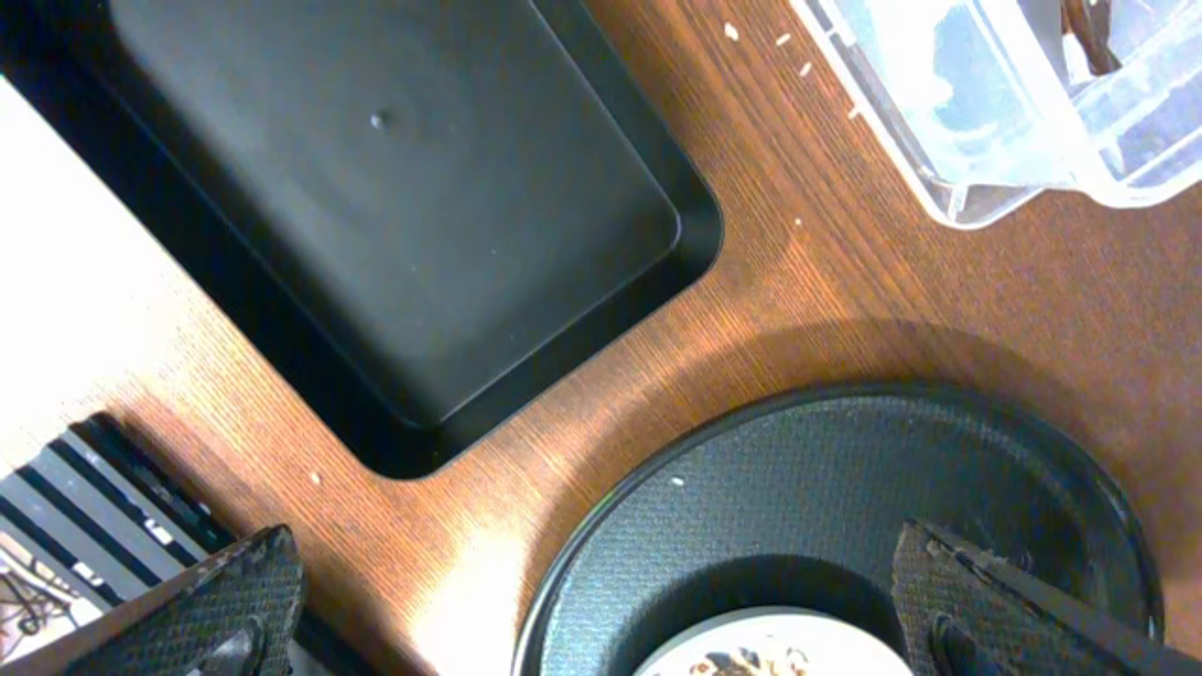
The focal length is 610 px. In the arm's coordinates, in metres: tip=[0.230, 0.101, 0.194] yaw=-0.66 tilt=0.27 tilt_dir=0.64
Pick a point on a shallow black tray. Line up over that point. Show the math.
Shallow black tray: at (376, 207)
Spot straight below the gripper: (569, 327)
Offset right in the image ≈ -0.089 m
Offset up in the image ≈ 0.056 m
Image right, in the arm's axes = (cos(yaw), sin(yaw)) = (cos(-0.66), sin(-0.66)) = (0.790, -0.613)
Image up, in the arm's axes = (-sin(yaw), cos(yaw)) = (0.613, 0.790)
Move = offset right · image right + offset up · image up = -0.089 · (0.790, -0.613) + 0.056 · (0.613, 0.790) = (-0.036, 0.099) m
New position = tip + move = (0.230, 0.101) + (-0.036, 0.099) = (0.194, 0.200) m
Length of the move = √((-0.036)² + 0.099²) = 0.105 m
Lined up before moving (within 0.02 m)? 0.105 ≥ 0.02, so no
